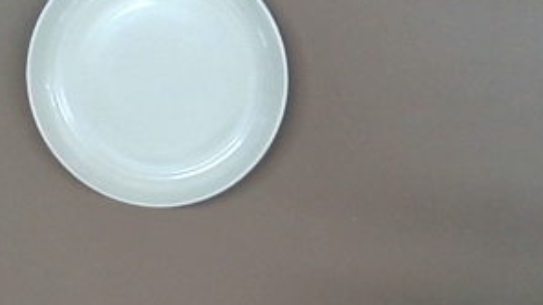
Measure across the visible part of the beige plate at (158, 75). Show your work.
True span ≈ 20.0 cm
Edges: (27, 94), (286, 60)
Apparent span = √((286 - 27)² + (94 - 60)²) = 261 px
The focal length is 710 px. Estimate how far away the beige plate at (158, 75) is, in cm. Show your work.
Depth = focal length · true span / apparent span = 710 · 20.0 / 261 = 54.4 cm
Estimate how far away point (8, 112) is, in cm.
57.4
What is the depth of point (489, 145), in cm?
56.0
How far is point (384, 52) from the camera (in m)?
0.549
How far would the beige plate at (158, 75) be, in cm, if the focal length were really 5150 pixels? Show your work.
Depth = focal length · true span / apparent span = 5150 · 20.0 / 261 = 394.6 cm
